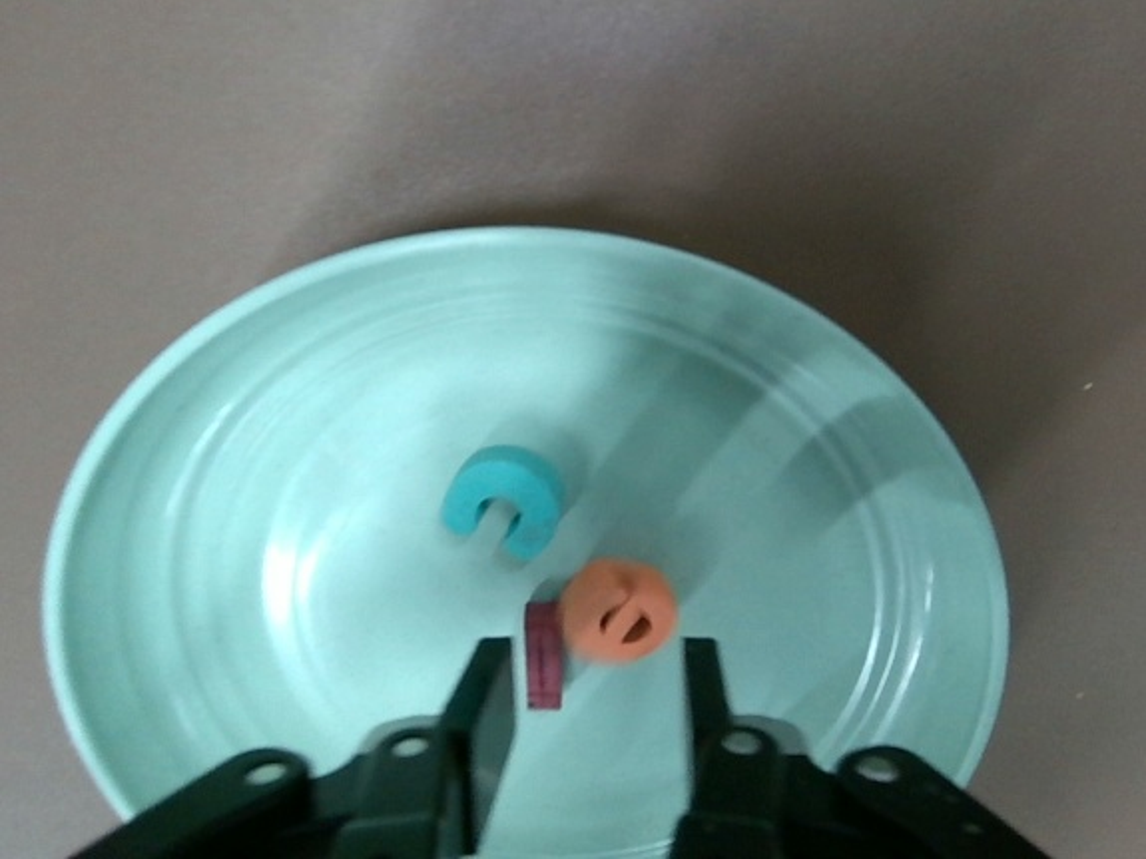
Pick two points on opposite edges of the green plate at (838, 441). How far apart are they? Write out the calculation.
Physical size ≈ 18.2 cm
Opposite edges: (50, 543), (995, 543)
Apparent size = 995 - 50 = 945 px
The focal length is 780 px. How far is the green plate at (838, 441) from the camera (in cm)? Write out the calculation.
Depth = focal length * physical size / apparent size = 780 * 18.2 / 945 = 15.0 cm
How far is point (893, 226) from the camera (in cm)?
15.5
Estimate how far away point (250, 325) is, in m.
0.14
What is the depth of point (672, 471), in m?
0.16
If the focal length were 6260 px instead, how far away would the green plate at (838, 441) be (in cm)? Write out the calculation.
Depth = focal length * physical size / apparent size = 6260 * 18.2 / 945 = 120.6 cm
